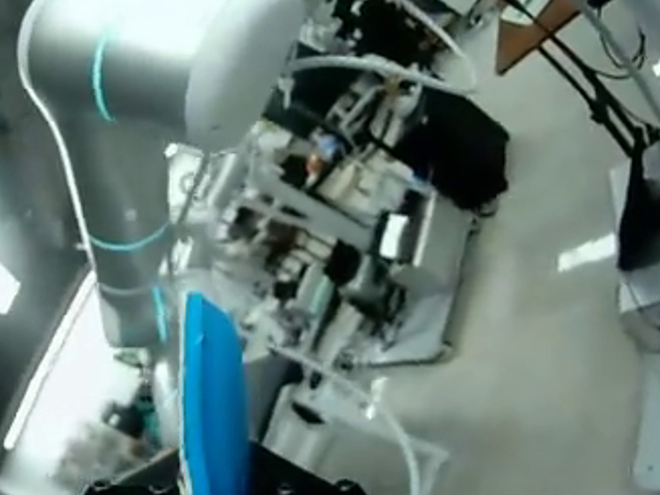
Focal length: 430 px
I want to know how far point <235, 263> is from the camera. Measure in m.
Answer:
3.862 meters
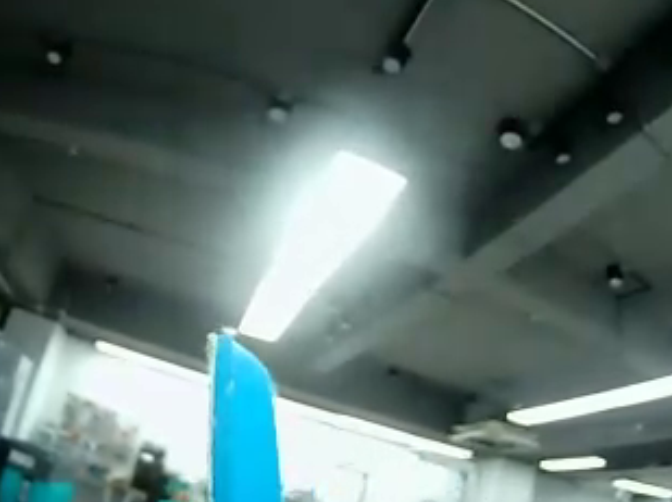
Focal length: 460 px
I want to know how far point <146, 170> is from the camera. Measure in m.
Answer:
2.750 meters
